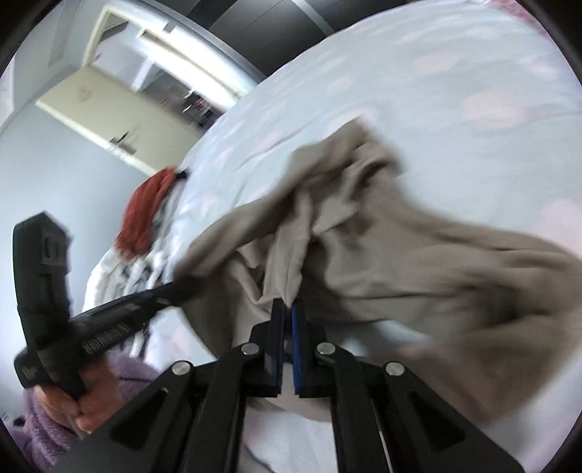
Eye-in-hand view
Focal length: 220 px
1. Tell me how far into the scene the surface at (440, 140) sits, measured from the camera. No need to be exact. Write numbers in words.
fourteen centimetres
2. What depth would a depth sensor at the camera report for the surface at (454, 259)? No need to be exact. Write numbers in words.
ten centimetres
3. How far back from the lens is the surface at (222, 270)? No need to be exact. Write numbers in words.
seventeen centimetres
